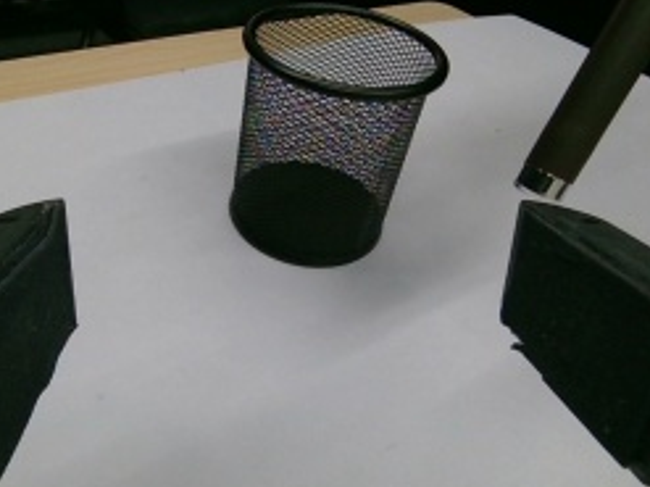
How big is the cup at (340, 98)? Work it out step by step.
Real span ≈ 12.7 cm
Endpoints: (328, 264), (348, 9)
Span in pixels = √((348 - 328)² + (264 - 9)²) = 256 px
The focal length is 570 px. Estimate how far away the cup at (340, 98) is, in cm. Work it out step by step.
Distance from the camera = focal length · real span / span in pixels = 570 · 12.7 / 256 = 28.3 cm
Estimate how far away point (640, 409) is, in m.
0.073
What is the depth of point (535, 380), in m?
0.247
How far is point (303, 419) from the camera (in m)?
0.220
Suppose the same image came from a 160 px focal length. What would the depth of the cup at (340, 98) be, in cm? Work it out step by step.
Distance from the camera = focal length · real span / span in pixels = 160 · 12.7 / 256 = 7.9 cm
